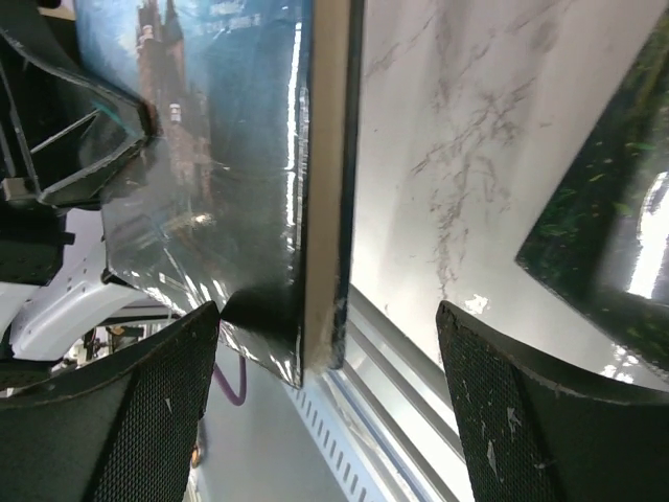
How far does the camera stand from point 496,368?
93mm

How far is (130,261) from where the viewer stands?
198 mm

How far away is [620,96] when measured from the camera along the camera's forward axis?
13.5 cm

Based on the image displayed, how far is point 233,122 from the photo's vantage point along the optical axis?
12.2 centimetres

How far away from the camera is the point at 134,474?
0.08 meters

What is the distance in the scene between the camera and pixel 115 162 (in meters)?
0.17

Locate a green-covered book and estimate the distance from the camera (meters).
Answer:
(617, 241), 0.134 meters

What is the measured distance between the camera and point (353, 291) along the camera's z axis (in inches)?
11.89

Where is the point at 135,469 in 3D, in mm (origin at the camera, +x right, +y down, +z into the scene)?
(-40, 44, 83)

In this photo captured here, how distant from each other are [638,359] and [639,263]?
0.03 meters

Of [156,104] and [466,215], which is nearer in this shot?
[156,104]

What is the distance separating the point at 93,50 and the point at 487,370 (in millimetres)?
203

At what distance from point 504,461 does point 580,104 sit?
14.3 cm

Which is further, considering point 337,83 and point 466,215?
point 466,215

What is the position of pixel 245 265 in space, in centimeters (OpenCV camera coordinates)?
(-2.8, 0.4, 13.2)

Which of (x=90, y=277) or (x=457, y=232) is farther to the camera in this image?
(x=90, y=277)

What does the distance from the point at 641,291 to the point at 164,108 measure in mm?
173

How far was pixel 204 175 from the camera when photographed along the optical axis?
139 millimetres
